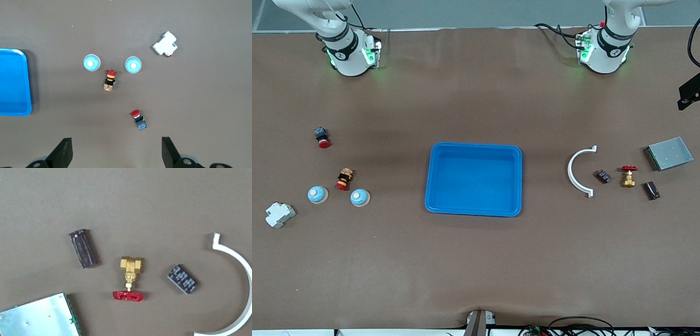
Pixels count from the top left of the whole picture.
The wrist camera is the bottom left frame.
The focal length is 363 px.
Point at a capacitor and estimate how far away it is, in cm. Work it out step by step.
Pixel: (84, 248)
Edge pixels: (78, 231), (91, 267)
Apparent size = sqrt((91 - 78)^2 + (267 - 231)^2) = 38 px
Actual size ≈ 6.4 cm
Depth = focal length * actual size / apparent size = 363 * 6.4 / 38 = 61.1 cm
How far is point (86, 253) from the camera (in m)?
0.60
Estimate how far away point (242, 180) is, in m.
0.59
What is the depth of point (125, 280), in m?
0.63
